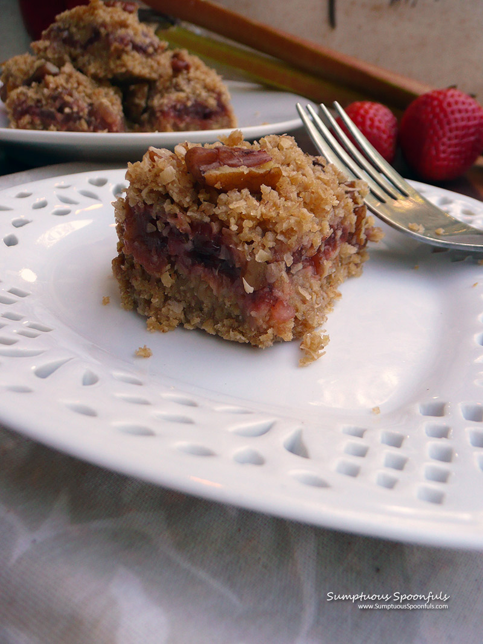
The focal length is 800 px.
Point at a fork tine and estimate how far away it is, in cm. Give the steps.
Position in the image: (343, 155)
Edge pixels: (307, 106), (384, 203)
Size in pixels = sqrt((384 - 307)**2 + (203 - 106)**2) = 124 px
Actual size ~ 3.8 cm
Depth = focal length * actual size / size in pixels = 800 * 3.8 / 124 = 24.5 cm
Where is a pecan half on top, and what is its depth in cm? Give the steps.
Position in the image: (232, 167)
Edge pixels: (185, 161), (281, 172)
Size in pixels = sqrt((281 - 185)**2 + (172 - 161)**2) = 97 px
Actual size ~ 2.3 cm
Depth = focal length * actual size / size in pixels = 800 * 2.3 / 97 = 19.0 cm
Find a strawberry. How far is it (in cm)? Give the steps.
Position in the image: (375, 125)
Edge pixels: (355, 102), (395, 153)
Size in pixels = sqrt((395 - 355)**2 + (153 - 102)**2) = 65 px
Actual size ~ 2.7 cm
Depth = focal length * actual size / size in pixels = 800 * 2.7 / 65 = 33.2 cm
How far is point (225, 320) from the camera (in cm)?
20.3
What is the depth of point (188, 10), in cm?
42.8
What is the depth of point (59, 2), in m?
0.452
